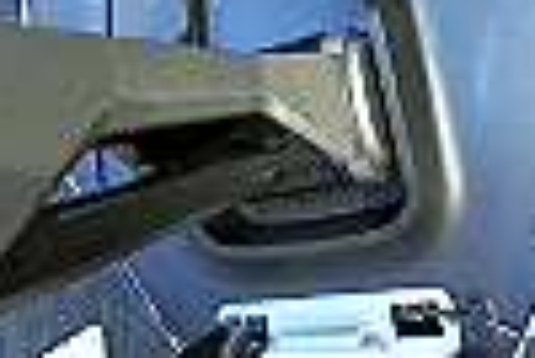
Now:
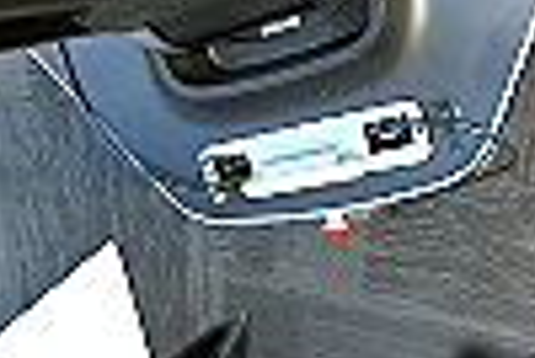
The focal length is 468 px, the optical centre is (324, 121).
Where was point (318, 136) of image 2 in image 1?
[343, 311]
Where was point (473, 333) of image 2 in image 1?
out of view
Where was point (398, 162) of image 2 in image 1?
[425, 354]
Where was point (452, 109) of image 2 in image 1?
[484, 303]
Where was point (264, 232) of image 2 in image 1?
out of view
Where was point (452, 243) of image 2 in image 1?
out of view
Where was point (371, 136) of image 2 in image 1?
[398, 320]
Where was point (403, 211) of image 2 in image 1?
out of view
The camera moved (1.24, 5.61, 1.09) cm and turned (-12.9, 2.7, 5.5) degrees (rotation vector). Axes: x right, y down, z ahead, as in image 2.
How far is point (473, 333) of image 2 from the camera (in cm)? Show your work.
In image 1: out of view, so can't triangulate
Estimated depth: about 78.0 cm
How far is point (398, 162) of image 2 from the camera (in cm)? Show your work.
In image 1: (425, 354)
Lens distortion: small
With the camera's turn undone = (425, 354) rotated by (12.9, -2.7, -5.5) degrees = (410, 224)
Disparity in y = 224 - 162 = 62 px
Pixels from centre = 224 - 121 = 103 px
Depth = (focal length * move down - pixels from centre * move ahead) / disparity = (468 * 5.61 - 103 * 1.09) / 62 = (2625.48 - 112.27) / 62 = 2513.21 / 62 = 40.5 cm
